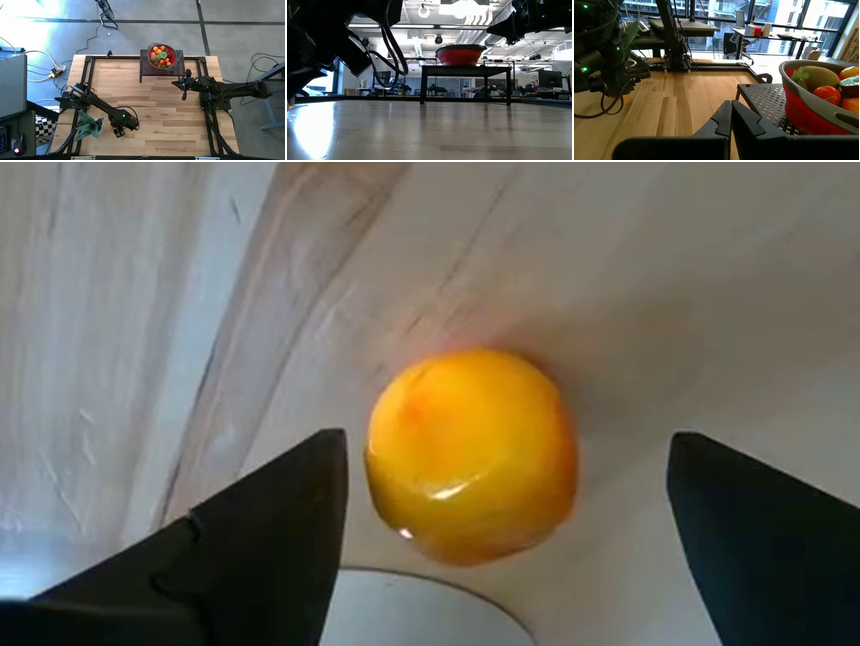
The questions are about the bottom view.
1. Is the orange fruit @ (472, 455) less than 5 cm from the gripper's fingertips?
yes
